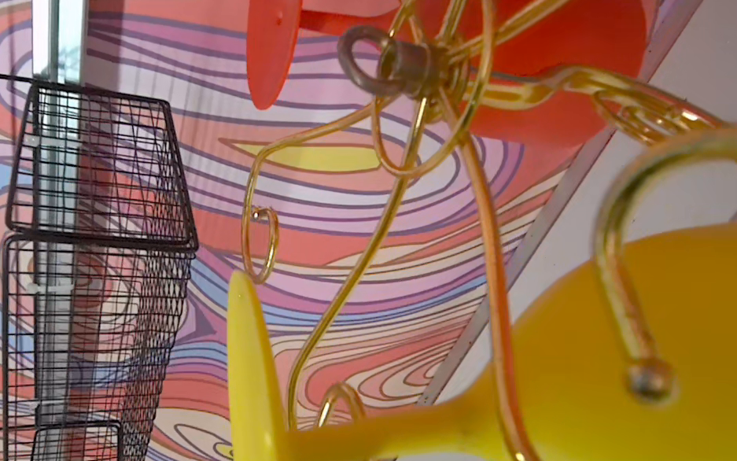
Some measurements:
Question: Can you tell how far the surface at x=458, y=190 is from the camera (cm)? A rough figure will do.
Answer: 54

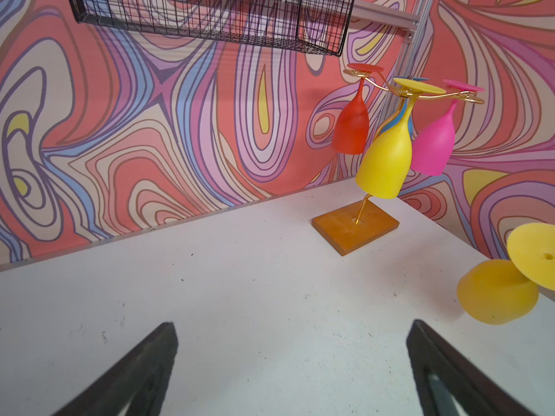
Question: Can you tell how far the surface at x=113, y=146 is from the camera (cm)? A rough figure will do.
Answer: 47

